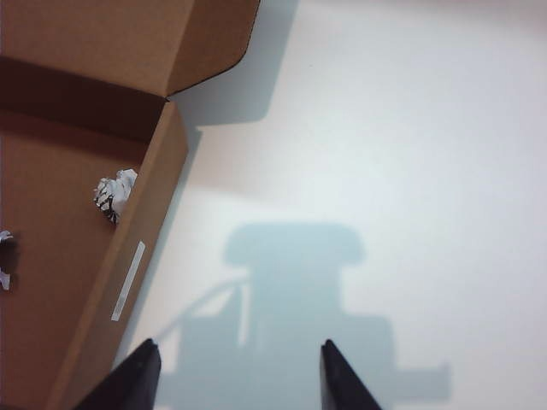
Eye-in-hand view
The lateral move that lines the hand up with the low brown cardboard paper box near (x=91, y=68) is 9.8 cm left.
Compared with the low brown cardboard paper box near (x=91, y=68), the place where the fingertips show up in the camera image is lower.
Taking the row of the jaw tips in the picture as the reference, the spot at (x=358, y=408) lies below it.
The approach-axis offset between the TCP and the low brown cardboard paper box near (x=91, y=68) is 15.9 cm.
